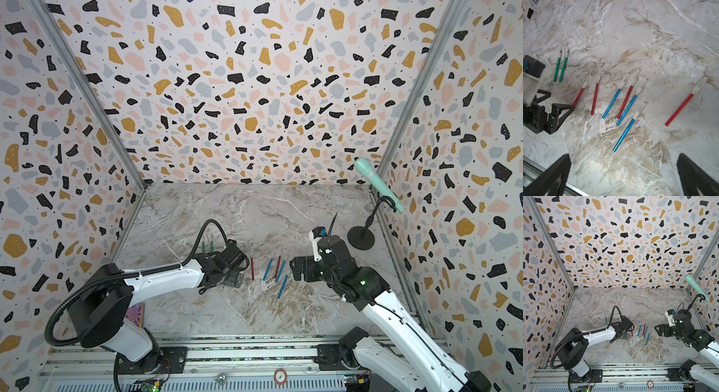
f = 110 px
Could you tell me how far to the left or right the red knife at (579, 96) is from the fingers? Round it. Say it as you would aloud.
Left by fifteen centimetres.
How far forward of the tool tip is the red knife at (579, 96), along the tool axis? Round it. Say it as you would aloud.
Twenty-six centimetres.
